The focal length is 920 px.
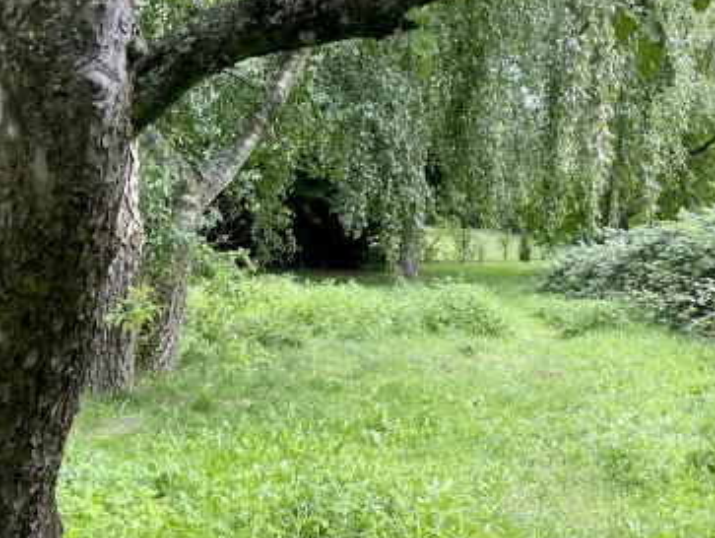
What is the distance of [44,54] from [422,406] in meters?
5.60

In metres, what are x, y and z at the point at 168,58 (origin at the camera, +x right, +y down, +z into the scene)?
(-0.38, -0.44, 1.99)

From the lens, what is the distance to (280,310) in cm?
1115

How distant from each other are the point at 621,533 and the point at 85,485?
105 inches

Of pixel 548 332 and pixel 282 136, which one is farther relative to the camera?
pixel 548 332

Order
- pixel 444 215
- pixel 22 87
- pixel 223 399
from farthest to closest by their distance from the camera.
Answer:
pixel 444 215, pixel 223 399, pixel 22 87

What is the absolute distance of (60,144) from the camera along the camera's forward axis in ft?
5.09

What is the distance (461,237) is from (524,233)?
1.90m

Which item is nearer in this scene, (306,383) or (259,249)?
(306,383)

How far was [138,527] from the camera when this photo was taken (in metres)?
4.15

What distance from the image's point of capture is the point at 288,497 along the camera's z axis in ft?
15.1

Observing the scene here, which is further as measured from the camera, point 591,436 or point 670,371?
point 670,371

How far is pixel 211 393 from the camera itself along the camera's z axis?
23.9ft

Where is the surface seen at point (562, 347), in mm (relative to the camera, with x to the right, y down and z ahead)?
(2298, 885, 10073)

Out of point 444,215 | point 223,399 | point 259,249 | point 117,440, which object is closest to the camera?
point 117,440

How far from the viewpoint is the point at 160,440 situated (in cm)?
582

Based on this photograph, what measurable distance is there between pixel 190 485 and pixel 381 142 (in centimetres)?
501

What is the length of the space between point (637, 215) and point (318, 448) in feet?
42.4

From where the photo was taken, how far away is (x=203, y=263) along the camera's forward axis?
27.1 feet

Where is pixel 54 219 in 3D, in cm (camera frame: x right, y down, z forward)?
(-49, -8, 160)

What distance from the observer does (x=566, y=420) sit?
21.8 feet

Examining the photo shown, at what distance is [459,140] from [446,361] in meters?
3.41

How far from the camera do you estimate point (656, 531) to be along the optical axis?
14.5ft
